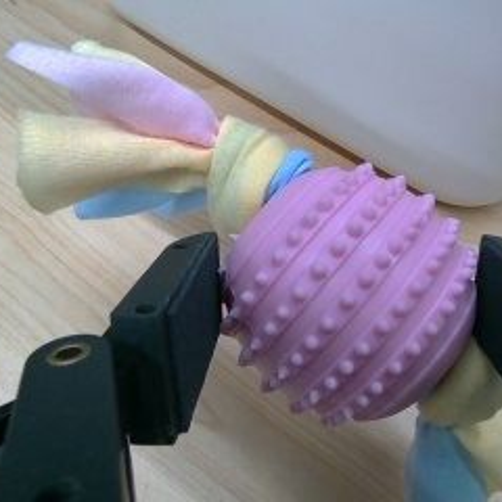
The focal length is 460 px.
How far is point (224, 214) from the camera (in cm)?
10.6
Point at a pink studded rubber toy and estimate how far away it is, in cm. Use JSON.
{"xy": [350, 266], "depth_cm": 8.5}
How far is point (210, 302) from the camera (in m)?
0.091
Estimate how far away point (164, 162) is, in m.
0.104
